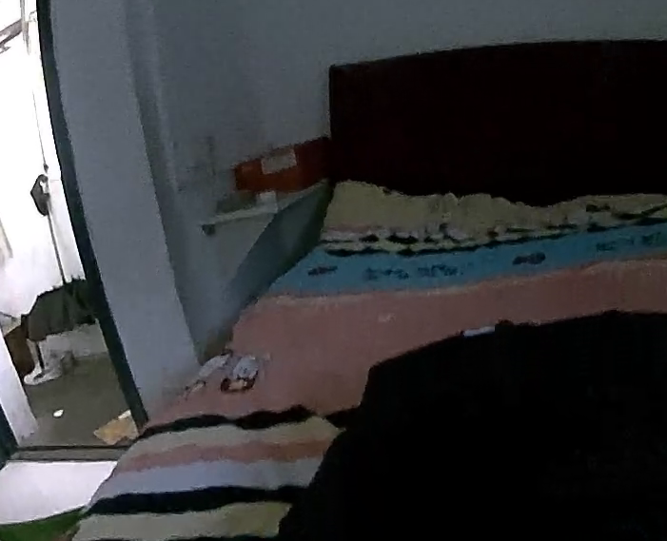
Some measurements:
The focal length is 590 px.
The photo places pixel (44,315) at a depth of 2.60 m.
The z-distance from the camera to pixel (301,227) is 1.87 m.
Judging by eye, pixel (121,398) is 2.25 m from the camera.
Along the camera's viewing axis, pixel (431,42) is 1.86 m out.
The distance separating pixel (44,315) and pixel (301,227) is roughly 1.52 m.
